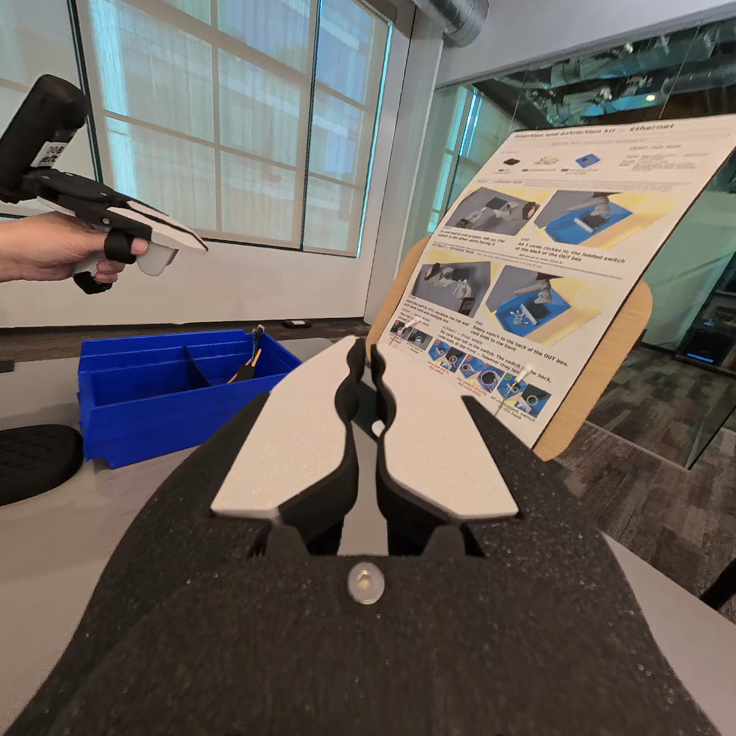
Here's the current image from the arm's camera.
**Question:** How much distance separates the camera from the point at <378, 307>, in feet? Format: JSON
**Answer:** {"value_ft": 12.3}

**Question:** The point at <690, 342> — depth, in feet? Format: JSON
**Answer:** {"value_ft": 16.0}

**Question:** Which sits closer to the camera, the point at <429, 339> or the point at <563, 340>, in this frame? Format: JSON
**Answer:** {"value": "point at <563, 340>"}

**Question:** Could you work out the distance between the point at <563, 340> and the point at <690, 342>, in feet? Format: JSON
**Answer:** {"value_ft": 21.9}

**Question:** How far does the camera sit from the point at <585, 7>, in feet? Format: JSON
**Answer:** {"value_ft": 6.6}

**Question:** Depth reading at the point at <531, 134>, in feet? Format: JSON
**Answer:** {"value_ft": 1.6}

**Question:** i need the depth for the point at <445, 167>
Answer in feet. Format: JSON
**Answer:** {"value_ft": 12.9}

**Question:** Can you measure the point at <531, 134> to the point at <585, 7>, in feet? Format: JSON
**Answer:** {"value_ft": 9.1}

